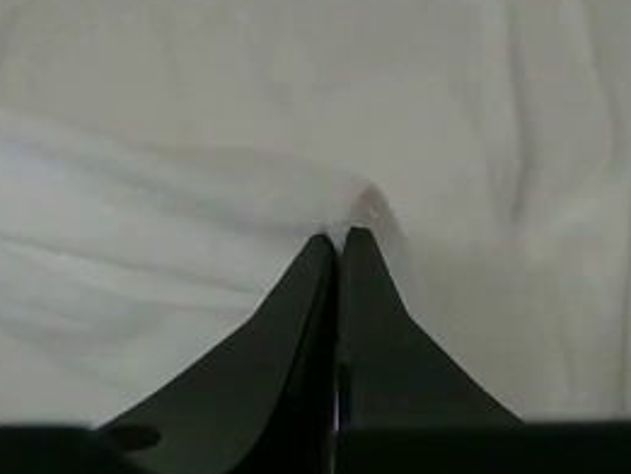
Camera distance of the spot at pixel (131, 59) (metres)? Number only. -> 0.378
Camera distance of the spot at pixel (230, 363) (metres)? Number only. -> 0.096
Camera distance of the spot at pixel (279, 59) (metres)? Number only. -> 0.330
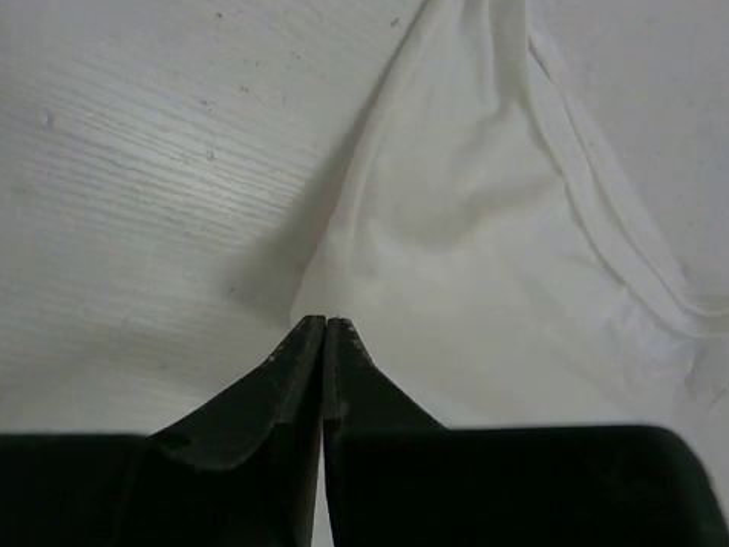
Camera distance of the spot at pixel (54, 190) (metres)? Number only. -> 0.162
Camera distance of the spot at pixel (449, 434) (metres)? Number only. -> 0.034
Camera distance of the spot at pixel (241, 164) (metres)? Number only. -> 0.200
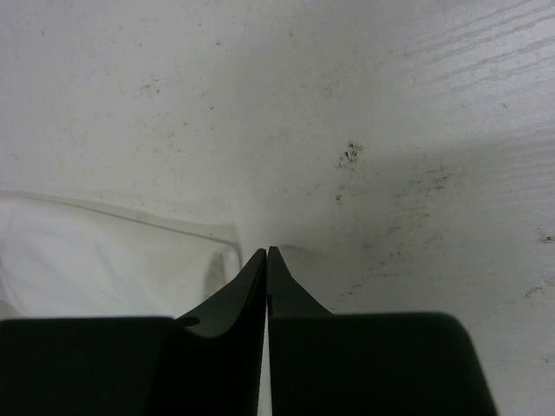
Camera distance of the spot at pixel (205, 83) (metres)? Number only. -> 0.158
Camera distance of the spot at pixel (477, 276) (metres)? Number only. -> 0.116
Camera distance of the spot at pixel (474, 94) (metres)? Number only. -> 0.105
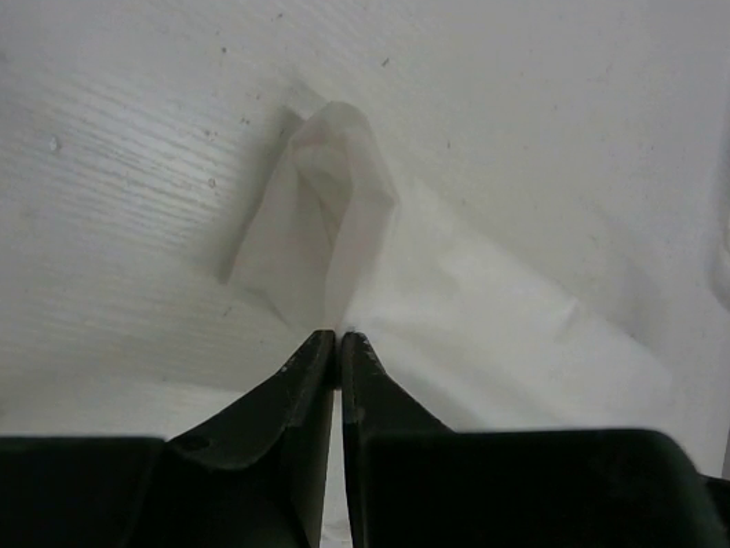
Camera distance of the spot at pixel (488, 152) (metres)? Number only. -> 0.293
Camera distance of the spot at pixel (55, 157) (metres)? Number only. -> 0.152
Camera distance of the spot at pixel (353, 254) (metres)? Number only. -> 0.228
